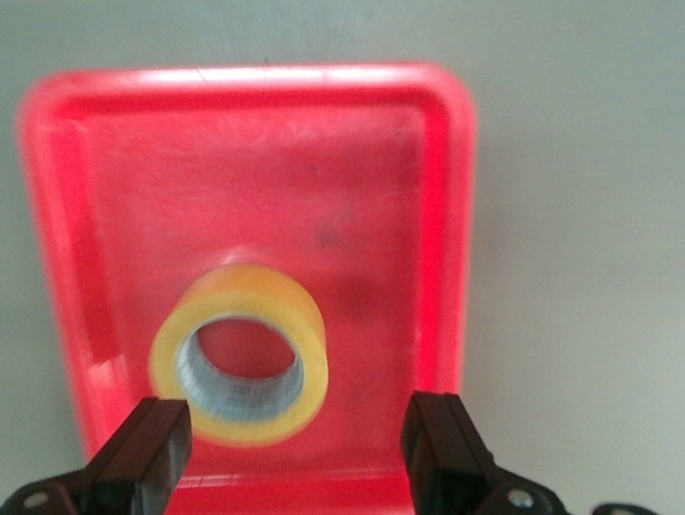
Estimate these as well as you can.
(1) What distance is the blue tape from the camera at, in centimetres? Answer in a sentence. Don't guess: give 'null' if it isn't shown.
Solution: null
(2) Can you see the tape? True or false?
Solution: true
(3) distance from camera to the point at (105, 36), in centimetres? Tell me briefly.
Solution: Depth: 28.7 cm.
